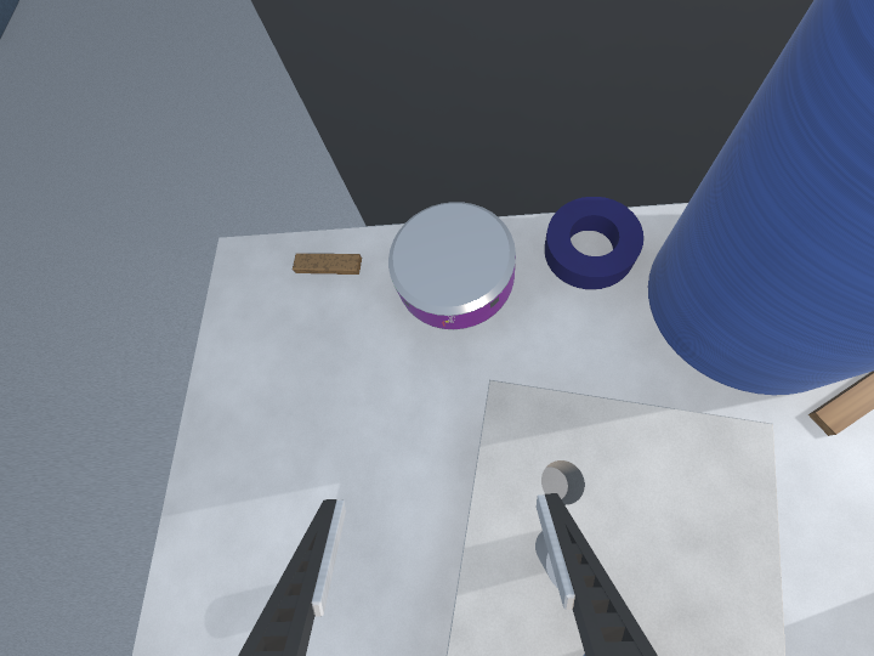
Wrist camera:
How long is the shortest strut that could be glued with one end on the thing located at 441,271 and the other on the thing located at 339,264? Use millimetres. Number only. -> 30
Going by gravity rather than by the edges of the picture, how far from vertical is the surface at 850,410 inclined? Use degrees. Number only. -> 90
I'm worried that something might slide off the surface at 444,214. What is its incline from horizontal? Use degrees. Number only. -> 0
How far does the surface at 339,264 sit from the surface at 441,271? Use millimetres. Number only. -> 89
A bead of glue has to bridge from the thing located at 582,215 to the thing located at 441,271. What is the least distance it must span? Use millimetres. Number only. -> 23
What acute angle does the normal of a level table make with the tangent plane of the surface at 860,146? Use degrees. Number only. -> 0
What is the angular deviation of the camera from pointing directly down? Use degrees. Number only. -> 22
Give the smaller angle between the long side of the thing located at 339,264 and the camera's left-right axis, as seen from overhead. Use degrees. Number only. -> 5
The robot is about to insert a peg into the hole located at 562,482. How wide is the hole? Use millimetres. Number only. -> 20
